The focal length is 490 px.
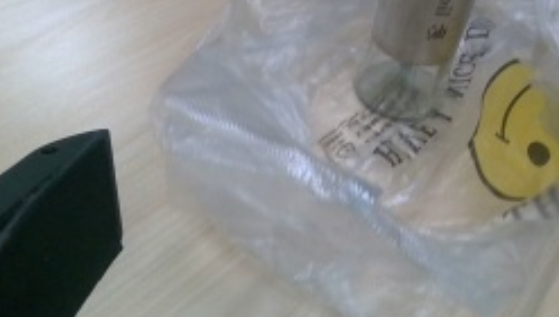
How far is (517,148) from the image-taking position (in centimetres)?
27.6

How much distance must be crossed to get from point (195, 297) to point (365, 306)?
0.08m

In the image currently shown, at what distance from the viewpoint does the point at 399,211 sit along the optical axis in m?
0.27

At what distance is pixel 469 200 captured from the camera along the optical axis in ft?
0.88

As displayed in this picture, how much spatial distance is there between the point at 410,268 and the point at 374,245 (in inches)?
0.92

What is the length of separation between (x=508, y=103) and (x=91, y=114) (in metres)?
0.26

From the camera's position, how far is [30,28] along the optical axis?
1.207 ft

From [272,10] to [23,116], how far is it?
0.17 m

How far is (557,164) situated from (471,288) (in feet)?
0.31

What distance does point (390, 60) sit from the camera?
294mm

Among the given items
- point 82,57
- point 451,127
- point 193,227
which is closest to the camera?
point 193,227

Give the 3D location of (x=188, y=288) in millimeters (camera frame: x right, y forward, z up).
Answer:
(-43, 247, -63)

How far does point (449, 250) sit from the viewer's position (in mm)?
260

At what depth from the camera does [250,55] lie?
0.30 metres

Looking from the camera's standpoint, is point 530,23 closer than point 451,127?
No

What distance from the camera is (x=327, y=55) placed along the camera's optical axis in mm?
342

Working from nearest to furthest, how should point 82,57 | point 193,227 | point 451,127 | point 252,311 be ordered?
point 252,311
point 193,227
point 451,127
point 82,57

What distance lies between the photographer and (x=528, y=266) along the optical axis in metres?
0.26

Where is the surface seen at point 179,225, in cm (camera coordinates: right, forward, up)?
(-5.3, 26.9, -3.5)

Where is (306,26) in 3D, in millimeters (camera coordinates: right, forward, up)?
(18, 312, 86)

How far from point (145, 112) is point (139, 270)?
11.1cm

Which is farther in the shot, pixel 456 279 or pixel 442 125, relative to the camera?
pixel 442 125

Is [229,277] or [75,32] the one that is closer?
[229,277]
